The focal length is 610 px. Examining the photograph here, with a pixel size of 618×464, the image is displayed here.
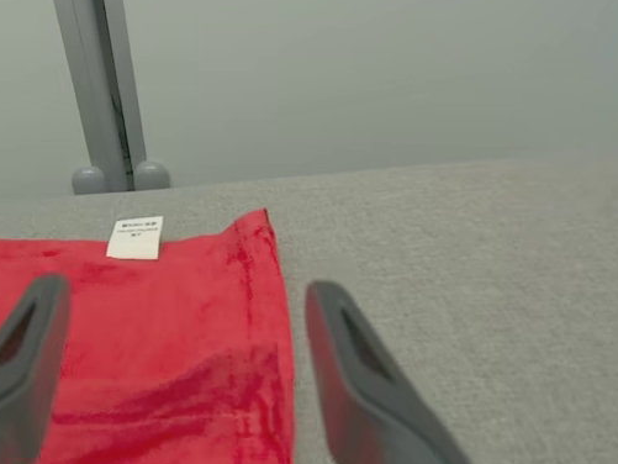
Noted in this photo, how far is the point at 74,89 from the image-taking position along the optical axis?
0.60 meters

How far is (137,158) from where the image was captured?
65.3 cm

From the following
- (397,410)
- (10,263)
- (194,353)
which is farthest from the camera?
(10,263)

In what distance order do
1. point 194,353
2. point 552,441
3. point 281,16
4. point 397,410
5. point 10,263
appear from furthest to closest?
point 281,16
point 10,263
point 194,353
point 552,441
point 397,410

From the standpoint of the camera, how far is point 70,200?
37.0 cm

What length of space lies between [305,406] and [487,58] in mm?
516

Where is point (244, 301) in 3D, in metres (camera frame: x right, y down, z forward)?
(-0.027, 0.029, 0.256)

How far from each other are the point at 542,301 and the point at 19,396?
238mm

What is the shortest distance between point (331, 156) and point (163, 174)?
0.19 m

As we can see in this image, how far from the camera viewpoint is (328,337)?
0.310 ft

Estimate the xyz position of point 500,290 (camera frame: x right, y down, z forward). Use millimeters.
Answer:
(81, 25, 276)

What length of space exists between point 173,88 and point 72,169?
0.15 m

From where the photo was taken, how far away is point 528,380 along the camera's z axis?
230mm

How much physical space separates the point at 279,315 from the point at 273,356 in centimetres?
3.6

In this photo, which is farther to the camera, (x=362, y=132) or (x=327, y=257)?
(x=362, y=132)

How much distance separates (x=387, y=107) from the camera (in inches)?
25.83

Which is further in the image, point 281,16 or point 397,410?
point 281,16

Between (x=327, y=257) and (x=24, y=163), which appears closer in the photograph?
(x=327, y=257)

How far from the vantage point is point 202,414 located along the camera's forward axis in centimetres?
19.1

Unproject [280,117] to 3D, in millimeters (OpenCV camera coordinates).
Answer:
(-31, -121, 646)

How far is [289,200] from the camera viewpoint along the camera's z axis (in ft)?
1.16

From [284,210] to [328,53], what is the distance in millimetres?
323

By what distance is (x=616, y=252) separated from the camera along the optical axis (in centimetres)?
30.5
